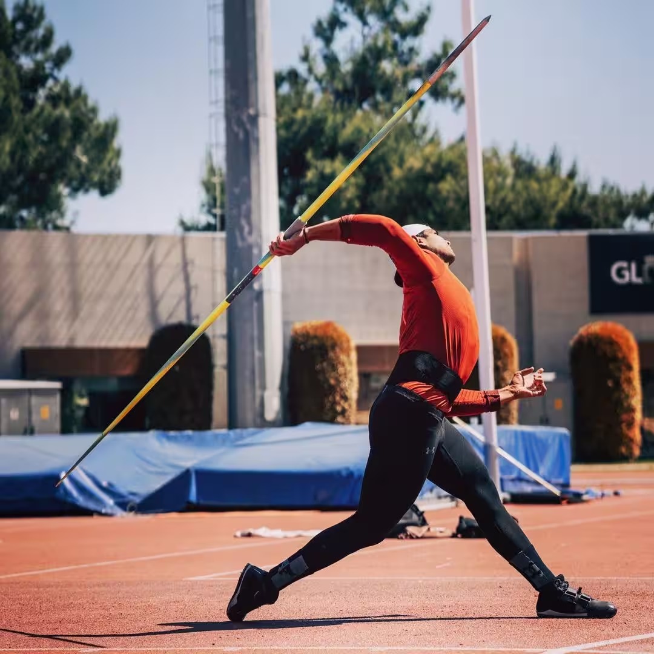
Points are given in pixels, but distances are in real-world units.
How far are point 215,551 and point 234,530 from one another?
2.89m

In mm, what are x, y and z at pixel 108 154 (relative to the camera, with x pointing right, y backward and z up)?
(-8686, -49688, 6879)

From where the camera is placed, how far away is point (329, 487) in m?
17.7

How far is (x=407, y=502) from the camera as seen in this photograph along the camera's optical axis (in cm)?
611

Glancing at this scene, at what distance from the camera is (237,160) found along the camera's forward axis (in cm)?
2794

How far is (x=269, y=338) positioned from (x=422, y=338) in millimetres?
22294

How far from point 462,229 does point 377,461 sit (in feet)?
151

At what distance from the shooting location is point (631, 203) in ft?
192

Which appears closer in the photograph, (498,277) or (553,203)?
(498,277)

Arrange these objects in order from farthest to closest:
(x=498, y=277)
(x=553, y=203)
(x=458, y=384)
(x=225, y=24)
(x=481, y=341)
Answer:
(x=553, y=203), (x=498, y=277), (x=225, y=24), (x=481, y=341), (x=458, y=384)

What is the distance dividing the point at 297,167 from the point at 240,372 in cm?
2450

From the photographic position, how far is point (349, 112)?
176 ft

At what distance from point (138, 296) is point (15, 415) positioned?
20.6 ft

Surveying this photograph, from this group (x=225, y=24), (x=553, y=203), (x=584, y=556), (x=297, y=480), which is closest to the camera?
(x=584, y=556)

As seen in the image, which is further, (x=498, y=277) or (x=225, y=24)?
(x=498, y=277)

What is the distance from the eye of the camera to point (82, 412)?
31656 millimetres

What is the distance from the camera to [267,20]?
2791 cm

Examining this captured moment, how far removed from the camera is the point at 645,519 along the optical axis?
15.5 m

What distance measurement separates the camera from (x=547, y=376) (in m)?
30.6

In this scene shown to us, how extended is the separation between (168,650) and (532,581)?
188cm

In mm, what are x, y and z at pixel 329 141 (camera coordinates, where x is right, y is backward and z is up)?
(112, -51469, 7649)

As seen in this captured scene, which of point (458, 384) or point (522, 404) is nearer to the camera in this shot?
point (458, 384)

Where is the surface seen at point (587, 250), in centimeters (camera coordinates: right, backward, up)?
(696, -3341, 205)
